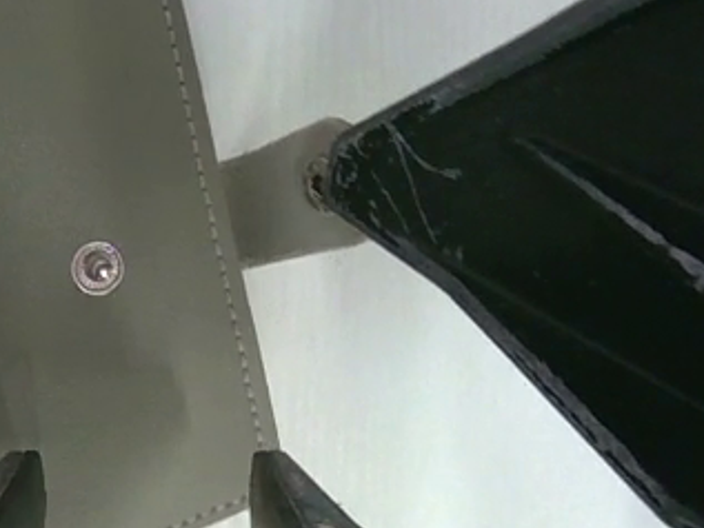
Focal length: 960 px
nearer the camera, the spot at <323, 369> or the spot at <116, 242>: spot at <116, 242>
the spot at <183, 389> distance from lens (cm): 17
the spot at <578, 138>–the spot at <589, 234> distance (cm): 1
the spot at <589, 234> compared to the spot at <554, 513>, nearer: spot at <589, 234>
the spot at <496, 225> depth (cm): 13
the spot at <578, 138> camera depth (cm): 12
